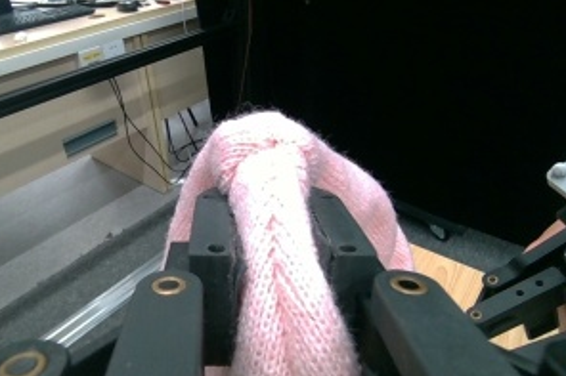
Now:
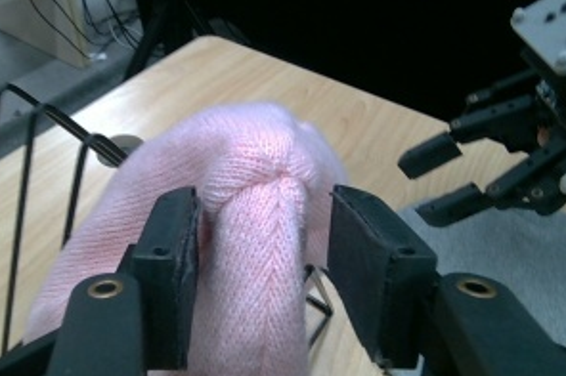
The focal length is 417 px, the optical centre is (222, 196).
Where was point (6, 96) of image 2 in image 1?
[100, 219]
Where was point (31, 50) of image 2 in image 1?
[122, 177]
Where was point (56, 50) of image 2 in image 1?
[143, 178]
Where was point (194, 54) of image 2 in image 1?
hidden
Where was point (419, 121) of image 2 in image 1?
hidden
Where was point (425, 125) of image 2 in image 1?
hidden
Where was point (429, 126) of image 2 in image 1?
hidden
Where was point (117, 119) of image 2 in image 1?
hidden
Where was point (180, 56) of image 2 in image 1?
hidden
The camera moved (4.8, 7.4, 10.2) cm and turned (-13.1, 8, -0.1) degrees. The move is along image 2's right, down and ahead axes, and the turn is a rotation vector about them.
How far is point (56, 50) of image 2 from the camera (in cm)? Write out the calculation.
Same point in image 1: (143, 178)
Lens distortion: small
With the camera's turn undone = (143, 178) rotated by (13.1, -8, 0.1) degrees = (76, 77)
Parallax in y = 77 - 50 = 27 px
Pixels from centre = 77 - 196 = -119 px
Depth = (focal length × move down - pixels from centre × move ahead) / parallax = (417 × 7.4 - (-119) × 10.2) / 27 = (3085.8 - (-1213.8)) / 27 = 4299.6 / 27 = 159.2 cm
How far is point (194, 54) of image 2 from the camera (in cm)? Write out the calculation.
Same point in image 1: hidden, so can't triangulate
Estimated depth ≈ 54.3 cm
